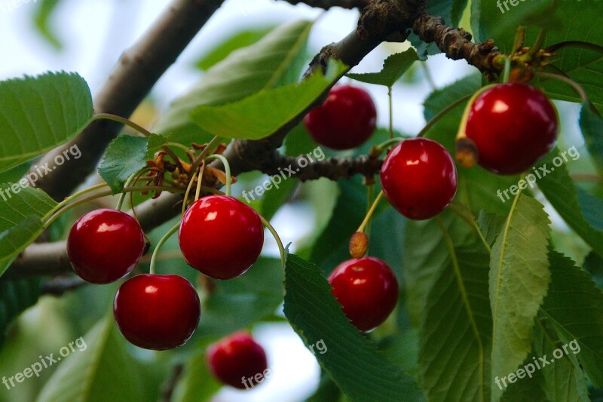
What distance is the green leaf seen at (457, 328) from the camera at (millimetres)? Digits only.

305

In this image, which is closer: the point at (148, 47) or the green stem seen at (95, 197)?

green stem seen at (95, 197)

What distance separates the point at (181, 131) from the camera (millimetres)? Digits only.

351

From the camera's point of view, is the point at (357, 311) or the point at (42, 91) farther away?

point at (357, 311)

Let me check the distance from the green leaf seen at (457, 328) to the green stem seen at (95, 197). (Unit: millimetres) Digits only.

118

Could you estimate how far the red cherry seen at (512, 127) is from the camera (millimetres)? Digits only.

222

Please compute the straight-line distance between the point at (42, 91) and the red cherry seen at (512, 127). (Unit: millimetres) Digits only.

116

